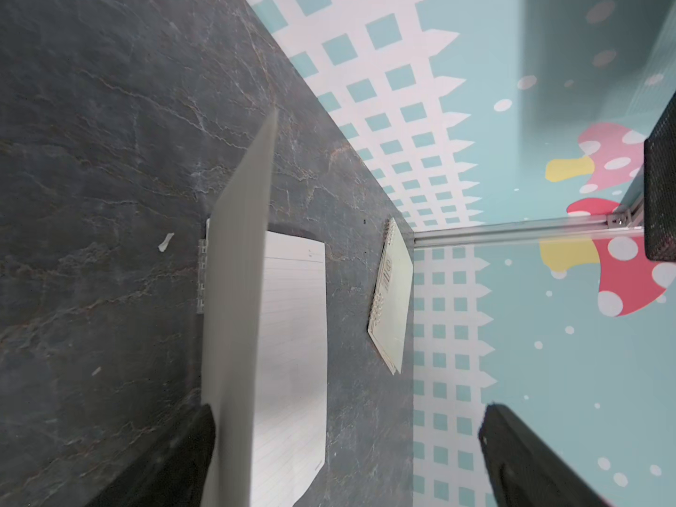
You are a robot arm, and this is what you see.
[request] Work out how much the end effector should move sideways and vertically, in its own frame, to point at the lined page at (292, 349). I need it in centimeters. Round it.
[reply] Shift 5 centimeters to the left and 12 centimeters down.
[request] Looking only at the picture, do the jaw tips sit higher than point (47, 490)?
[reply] Yes.
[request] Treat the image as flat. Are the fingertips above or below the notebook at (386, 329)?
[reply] In the image, the fingertips are below the notebook at (386, 329).
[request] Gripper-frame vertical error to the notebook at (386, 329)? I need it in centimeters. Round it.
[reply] In the end effector's frame, the vertical correction needed to align with the notebook at (386, 329) is 25 centimeters down.
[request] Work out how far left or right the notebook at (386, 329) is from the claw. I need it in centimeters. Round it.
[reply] Should be 7 centimeters to the right.
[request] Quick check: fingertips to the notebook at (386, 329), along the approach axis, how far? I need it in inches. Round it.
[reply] The notebook at (386, 329) is 13 inches ahead.
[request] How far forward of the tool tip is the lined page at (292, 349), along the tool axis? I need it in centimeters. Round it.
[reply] Something like 16 centimeters.
